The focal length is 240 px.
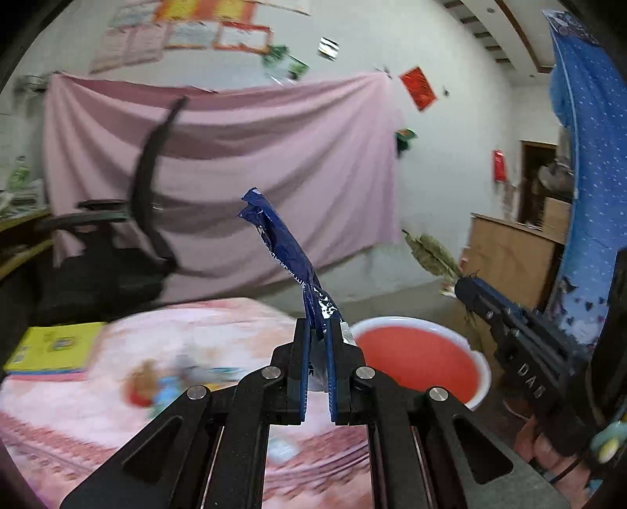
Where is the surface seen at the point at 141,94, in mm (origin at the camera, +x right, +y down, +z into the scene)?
(-728, -712, 615)

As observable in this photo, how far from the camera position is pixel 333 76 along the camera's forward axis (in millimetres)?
1047

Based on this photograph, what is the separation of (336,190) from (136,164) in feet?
3.165

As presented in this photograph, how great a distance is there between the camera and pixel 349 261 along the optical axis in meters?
1.476

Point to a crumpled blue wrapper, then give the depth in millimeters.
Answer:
(292,266), 140 millimeters

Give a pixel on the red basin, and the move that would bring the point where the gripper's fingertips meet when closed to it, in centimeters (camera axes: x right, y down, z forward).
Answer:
(480, 362), offset (30.5, 14.6, 20.9)

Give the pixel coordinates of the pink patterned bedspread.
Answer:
[220, 325]

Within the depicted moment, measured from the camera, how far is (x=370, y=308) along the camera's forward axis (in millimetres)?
1542

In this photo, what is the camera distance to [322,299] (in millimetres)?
133

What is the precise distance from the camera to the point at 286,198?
1129mm

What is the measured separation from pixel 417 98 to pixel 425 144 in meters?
0.367

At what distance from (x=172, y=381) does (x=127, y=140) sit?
1019 mm

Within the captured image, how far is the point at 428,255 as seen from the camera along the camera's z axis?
172mm

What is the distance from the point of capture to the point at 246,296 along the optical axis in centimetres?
123.2

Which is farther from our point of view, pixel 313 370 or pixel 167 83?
pixel 167 83

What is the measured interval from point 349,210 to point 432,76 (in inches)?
58.89

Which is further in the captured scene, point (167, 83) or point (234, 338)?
point (167, 83)

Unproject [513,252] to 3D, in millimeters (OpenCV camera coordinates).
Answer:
(783, -47, 713)

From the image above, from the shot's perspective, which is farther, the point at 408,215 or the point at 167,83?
the point at 408,215

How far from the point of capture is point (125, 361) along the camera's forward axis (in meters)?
0.229
